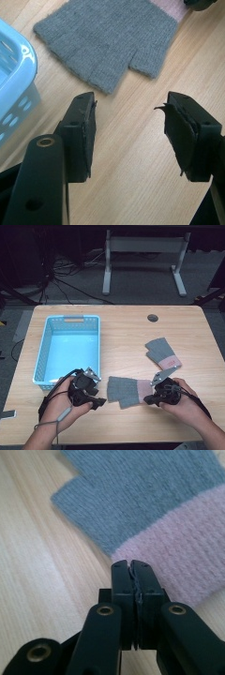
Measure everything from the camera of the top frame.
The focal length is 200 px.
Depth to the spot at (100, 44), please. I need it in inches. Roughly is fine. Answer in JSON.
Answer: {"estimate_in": 8}
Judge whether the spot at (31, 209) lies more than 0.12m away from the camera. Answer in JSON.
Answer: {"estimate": false}
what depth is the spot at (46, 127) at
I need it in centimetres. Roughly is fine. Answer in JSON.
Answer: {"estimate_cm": 17}
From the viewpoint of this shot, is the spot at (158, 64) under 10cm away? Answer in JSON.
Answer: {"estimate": false}
